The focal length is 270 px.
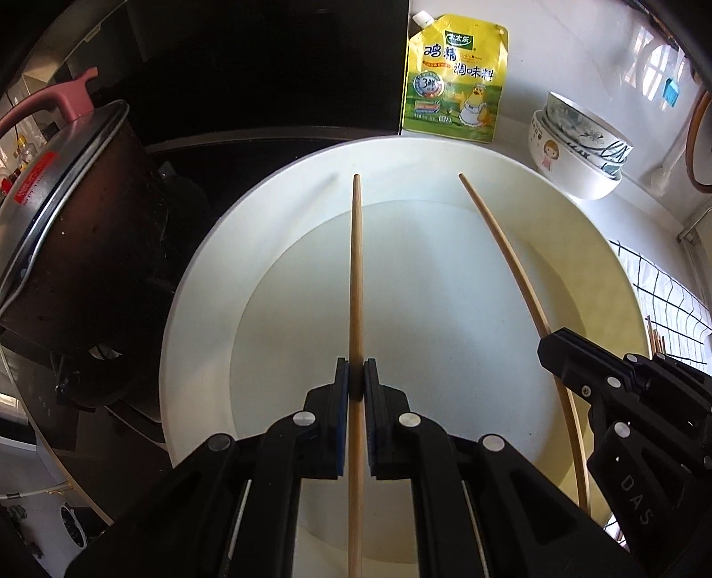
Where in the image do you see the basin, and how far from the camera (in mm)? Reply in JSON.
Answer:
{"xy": [200, 285], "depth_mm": 127}

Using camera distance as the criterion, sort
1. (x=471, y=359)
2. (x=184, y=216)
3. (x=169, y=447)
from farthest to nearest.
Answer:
(x=184, y=216), (x=471, y=359), (x=169, y=447)

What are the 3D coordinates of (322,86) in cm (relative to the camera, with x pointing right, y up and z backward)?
(-3.7, 23.5, -23.5)

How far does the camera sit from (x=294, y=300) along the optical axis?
173mm

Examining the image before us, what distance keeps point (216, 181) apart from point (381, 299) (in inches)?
9.66

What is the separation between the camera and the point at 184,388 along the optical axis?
10.8cm

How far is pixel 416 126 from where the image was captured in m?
0.294

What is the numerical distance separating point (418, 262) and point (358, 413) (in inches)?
4.47

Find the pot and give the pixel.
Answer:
[67, 231]

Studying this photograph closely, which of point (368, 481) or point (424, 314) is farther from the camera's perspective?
point (424, 314)

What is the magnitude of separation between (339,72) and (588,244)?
11.20 inches

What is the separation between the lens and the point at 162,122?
0.919 feet

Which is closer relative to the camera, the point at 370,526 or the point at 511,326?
the point at 370,526

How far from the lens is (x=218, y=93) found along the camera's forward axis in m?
0.243

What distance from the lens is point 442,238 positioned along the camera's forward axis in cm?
19.2

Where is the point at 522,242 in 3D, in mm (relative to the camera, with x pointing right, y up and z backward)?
(137, 46, -191)

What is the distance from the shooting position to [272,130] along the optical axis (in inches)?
11.63

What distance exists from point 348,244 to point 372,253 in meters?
0.018

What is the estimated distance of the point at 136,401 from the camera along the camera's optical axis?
16.0 cm
